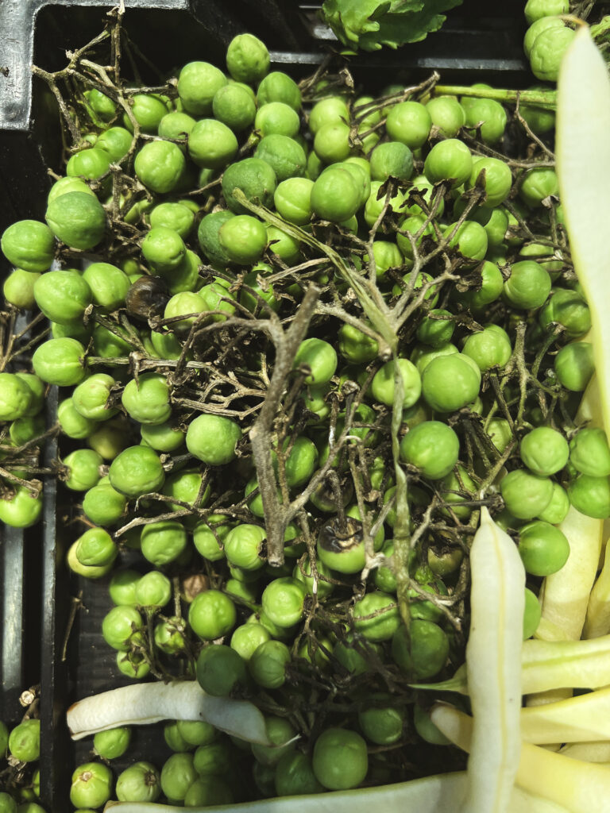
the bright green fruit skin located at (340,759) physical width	0.014 m
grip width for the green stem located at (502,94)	0.003 m
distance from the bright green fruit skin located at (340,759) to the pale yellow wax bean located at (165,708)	0.051 m
